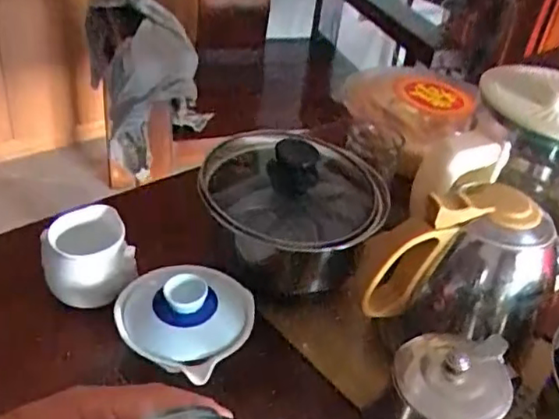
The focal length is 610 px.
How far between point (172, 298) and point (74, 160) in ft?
4.280

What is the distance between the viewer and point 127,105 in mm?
1291

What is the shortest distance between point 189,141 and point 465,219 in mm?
970

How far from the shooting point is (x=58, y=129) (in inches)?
62.56

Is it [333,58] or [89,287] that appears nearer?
[89,287]

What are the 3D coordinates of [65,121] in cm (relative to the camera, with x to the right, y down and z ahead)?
(-53.3, -22.1, 153.7)

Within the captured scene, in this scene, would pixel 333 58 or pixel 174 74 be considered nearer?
pixel 174 74

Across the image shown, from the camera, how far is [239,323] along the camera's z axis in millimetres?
460

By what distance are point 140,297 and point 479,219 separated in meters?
0.270

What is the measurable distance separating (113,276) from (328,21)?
1.584 m

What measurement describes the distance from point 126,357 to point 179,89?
0.731m

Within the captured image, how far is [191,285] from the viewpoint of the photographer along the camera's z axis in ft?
1.513

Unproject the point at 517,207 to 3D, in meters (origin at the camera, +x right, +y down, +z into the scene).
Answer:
(0.174, -0.001, 0.443)

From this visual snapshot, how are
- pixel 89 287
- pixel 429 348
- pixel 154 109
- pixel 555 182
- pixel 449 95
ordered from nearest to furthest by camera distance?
1. pixel 429 348
2. pixel 89 287
3. pixel 555 182
4. pixel 449 95
5. pixel 154 109

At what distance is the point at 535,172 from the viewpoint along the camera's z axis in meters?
0.535

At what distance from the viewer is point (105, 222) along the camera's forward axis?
512mm

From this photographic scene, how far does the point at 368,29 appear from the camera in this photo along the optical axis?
2.530 m

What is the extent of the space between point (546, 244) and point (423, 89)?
399mm

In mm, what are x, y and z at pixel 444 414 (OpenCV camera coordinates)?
(97, 121, 358)

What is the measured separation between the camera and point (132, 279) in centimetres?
50.6

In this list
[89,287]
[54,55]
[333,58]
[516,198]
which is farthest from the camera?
[333,58]

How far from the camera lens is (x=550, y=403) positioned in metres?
0.439

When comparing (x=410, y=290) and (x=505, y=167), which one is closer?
(x=410, y=290)
